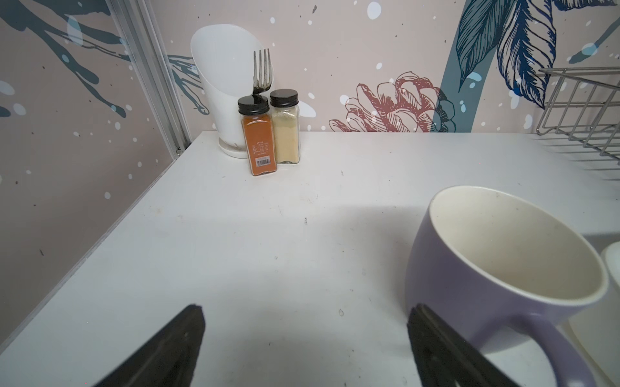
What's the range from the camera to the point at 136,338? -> 18.1cm
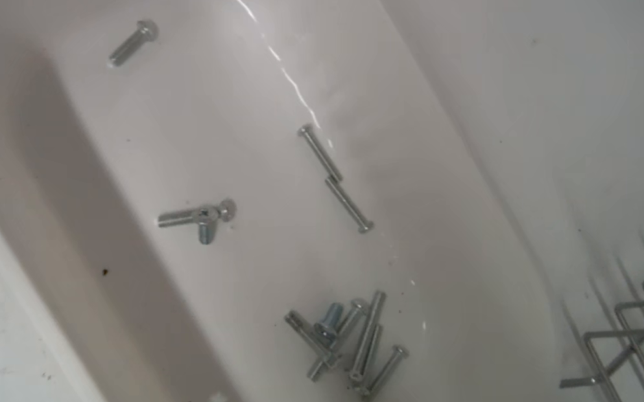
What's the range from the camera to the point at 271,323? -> 21.0cm
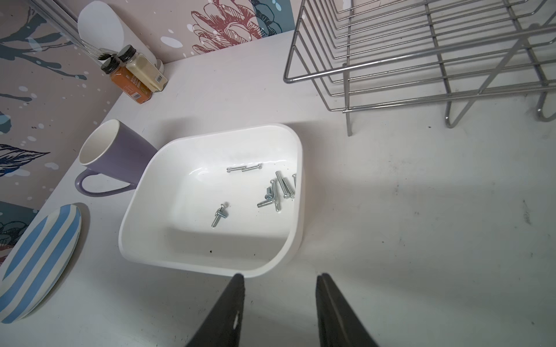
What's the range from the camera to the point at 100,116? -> 63.8cm
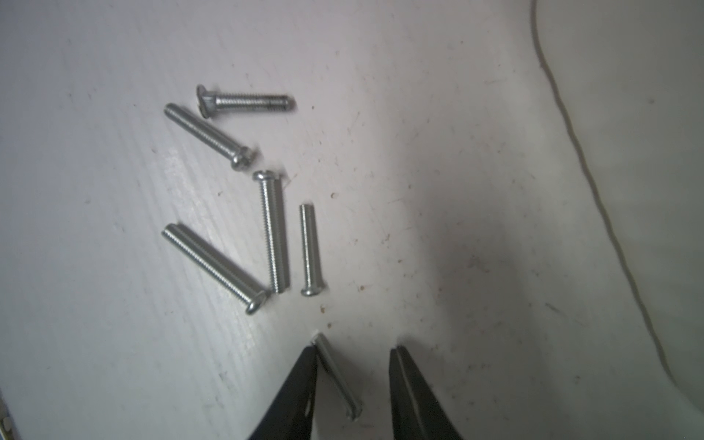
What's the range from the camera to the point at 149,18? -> 9.2cm
